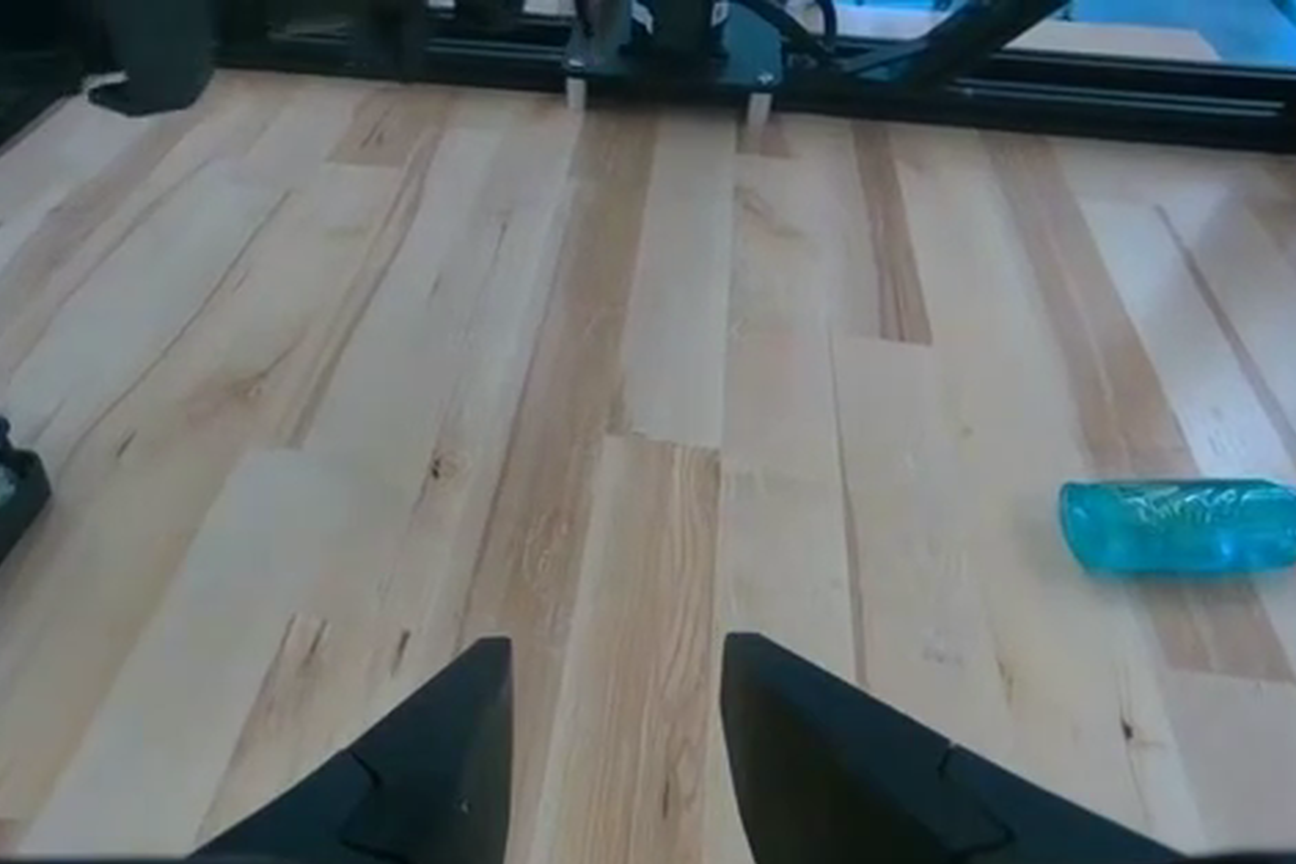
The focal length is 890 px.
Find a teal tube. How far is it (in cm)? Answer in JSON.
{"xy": [1209, 524], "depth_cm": 28.6}
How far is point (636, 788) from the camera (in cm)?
24.6
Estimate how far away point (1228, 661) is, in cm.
27.4
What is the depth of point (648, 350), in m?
0.375
